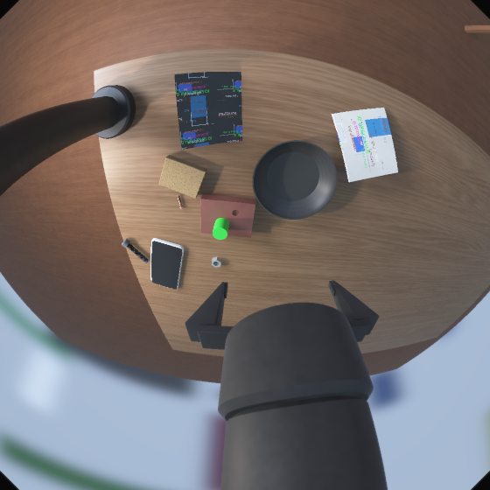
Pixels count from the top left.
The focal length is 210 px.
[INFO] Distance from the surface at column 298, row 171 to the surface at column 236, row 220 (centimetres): 13.0
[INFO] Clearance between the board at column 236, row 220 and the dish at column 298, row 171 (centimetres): 0.9
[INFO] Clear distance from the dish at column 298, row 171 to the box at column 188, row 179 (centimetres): 7.1
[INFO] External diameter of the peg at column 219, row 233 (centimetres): 2.4
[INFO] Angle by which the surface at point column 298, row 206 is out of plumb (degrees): 47
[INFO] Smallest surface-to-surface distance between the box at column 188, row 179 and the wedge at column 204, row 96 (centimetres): 2.9
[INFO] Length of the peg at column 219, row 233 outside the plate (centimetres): 2.9
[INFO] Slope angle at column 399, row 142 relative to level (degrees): 0
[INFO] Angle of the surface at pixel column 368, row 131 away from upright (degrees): 74
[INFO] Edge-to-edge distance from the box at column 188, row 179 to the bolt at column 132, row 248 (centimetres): 16.7
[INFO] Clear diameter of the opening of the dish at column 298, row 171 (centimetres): 12.6
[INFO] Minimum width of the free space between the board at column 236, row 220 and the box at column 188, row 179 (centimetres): 0.8
